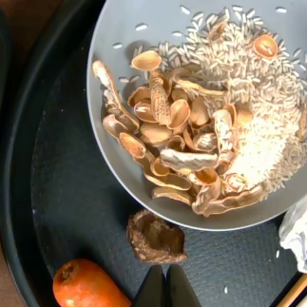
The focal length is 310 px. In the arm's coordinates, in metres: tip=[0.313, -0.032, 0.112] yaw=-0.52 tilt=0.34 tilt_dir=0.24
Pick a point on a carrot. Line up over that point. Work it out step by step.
Carrot: pixel (90, 295)
Where the gripper would land: (127, 190)
Error right in the image ≈ -0.024 m
Error up in the image ≈ -0.062 m
Image right, in the arm's axes = (cos(yaw), sin(yaw)) = (cos(-0.52), sin(-0.52)) = (0.868, -0.497)
Image up, in the arm's axes = (-sin(yaw), cos(yaw)) = (0.497, 0.868)
Move = error right * image right + error up * image up = -0.024 * (0.868, -0.497) + (-0.062) * (0.497, 0.868) = (-0.052, -0.042) m
Goal = tip + move = (0.313, -0.032) + (-0.052, -0.042) = (0.261, -0.074) m
Length of the move = sqrt((-0.052)^2 + (-0.042)^2) = 0.067 m
Lined up before moving (within 0.02 m)? 0.067 >= 0.02, so no
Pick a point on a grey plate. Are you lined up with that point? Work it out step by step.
Grey plate: pixel (126, 43)
Where the gripper would land: (127, 190)
Error right in the image ≈ 0.003 m
Error up in the image ≈ 0.088 m
Image right, in the arm's axes = (cos(yaw), sin(yaw)) = (cos(-0.52), sin(-0.52)) = (0.868, -0.497)
Image up, in the arm's axes = (-sin(yaw), cos(yaw)) = (0.497, 0.868)
Move = error right * image right + error up * image up = 0.003 * (0.868, -0.497) + 0.088 * (0.497, 0.868) = (0.046, 0.075) m
Goal = tip + move = (0.313, -0.032) + (0.046, 0.075) = (0.359, 0.043) m
Length of the move = sqrt(0.046^2 + 0.075^2) = 0.088 m
Lined up (within 0.02 m)? 0.088 >= 0.02, so no
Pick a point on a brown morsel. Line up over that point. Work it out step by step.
Brown morsel: pixel (156, 237)
Where the gripper would land: (127, 190)
Error right in the image ≈ 0.020 m
Error up in the image ≈ -0.035 m
Image right, in the arm's axes = (cos(yaw), sin(yaw)) = (cos(-0.52), sin(-0.52)) = (0.868, -0.497)
Image up, in the arm's axes = (-sin(yaw), cos(yaw)) = (0.497, 0.868)
Move = error right * image right + error up * image up = 0.020 * (0.868, -0.497) + (-0.035) * (0.497, 0.868) = (0.000, -0.040) m
Goal = tip + move = (0.313, -0.032) + (0.000, -0.040) = (0.313, -0.072) m
Length of the move = sqrt(0.000^2 + (-0.040)^2) = 0.040 m
Lined up before moving (within 0.02 m)? 0.040 >= 0.02, so no
